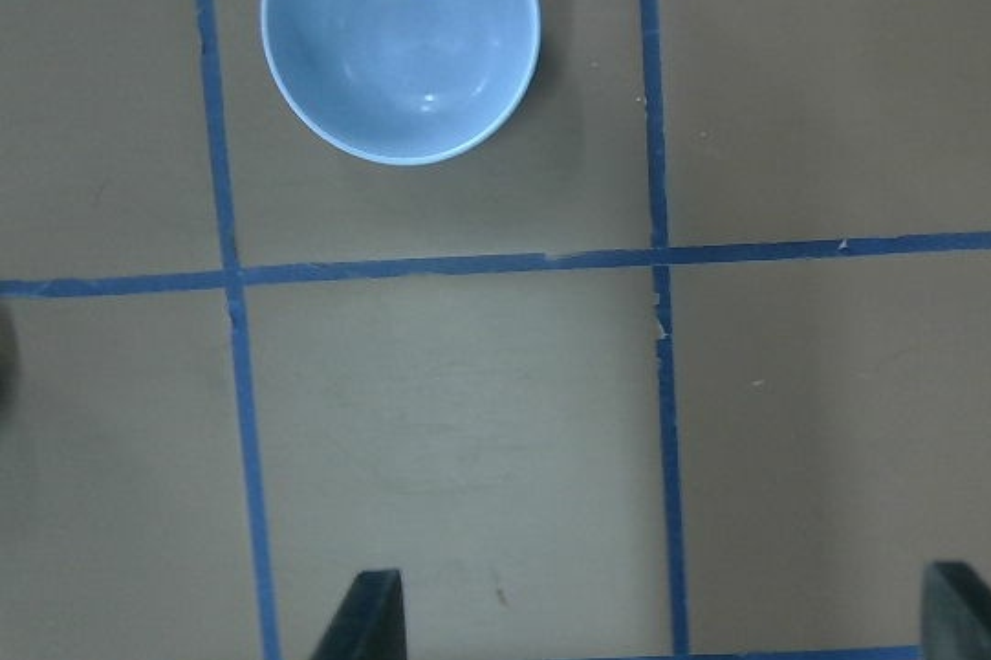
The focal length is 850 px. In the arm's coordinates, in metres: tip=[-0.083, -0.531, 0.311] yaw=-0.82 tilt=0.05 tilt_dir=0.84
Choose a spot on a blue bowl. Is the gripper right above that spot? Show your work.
Blue bowl: at (400, 15)
Where the gripper would land: (620, 345)
Gap right in the image ≈ -0.115 m
Gap up in the image ≈ 0.183 m
Image right, in the arm's axes = (cos(yaw), sin(yaw)) = (cos(-0.82), sin(-0.82)) = (0.682, -0.731)
Image up, in the arm's axes = (-sin(yaw), cos(yaw)) = (0.731, 0.682)
Move = gap right × image right + gap up × image up = -0.115 × (0.682, -0.731) + 0.183 × (0.731, 0.682) = (0.055, 0.209) m
New position = tip + move = (-0.083, -0.531) + (0.055, 0.209) = (-0.028, -0.322) m
Distance to move = √(0.055² + 0.209²) = 0.216 m
Lined up (within 0.02 m)? 0.216 ≥ 0.02, so no
